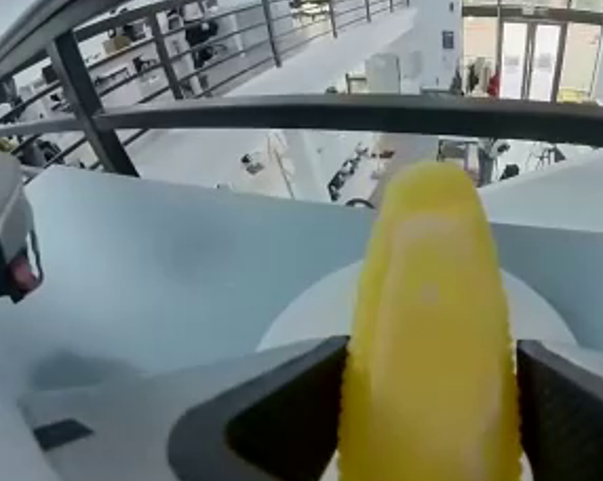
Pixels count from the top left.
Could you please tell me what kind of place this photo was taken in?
An upper level overlooking an indoor workspace
What's the depth to pixel (237, 214) (centimeters)?
about 28.5 centimetres
Can you estimate how far the yellow corn cob at pixel (429, 306) is from pixel (589, 32) (centimeters)?
about 739.0 centimetres
Looking at this photo, is the yellow corn cob at pixel (429, 306) or pixel (209, 195) farther from where the picture was taken?
pixel (209, 195)
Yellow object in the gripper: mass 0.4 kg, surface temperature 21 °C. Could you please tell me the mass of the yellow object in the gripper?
The yellow object's mass is 0.4 kg.
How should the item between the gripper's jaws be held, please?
Gently but firmly, around its sides
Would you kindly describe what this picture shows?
A gripper with dark jaws holds a yellow corn cob above a pale surface, with a railing and a bright, open indoor workspace below in the background.
